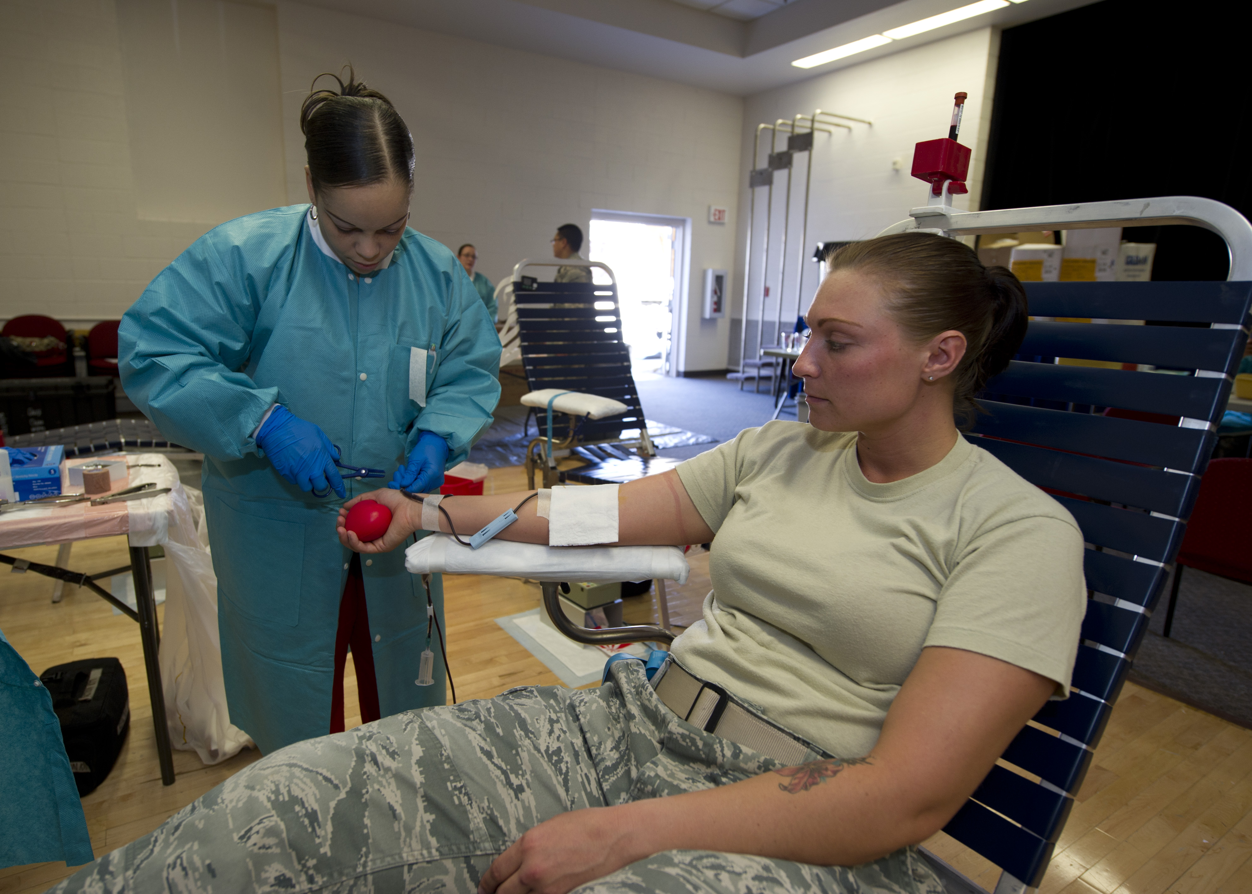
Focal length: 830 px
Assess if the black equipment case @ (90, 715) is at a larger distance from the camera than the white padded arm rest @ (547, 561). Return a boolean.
true
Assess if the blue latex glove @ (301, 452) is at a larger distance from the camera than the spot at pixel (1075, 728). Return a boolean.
true
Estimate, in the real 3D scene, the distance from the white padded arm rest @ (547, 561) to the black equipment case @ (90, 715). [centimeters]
about 123.7 cm
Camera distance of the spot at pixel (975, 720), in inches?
about 35.4 in
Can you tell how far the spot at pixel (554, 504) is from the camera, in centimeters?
about 129.3 cm
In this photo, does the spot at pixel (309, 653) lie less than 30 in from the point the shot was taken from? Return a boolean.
false
